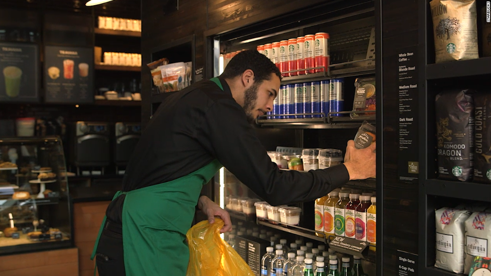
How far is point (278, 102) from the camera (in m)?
2.744
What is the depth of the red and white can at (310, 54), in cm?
249.2
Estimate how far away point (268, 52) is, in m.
2.777
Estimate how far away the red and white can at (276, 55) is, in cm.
272.3
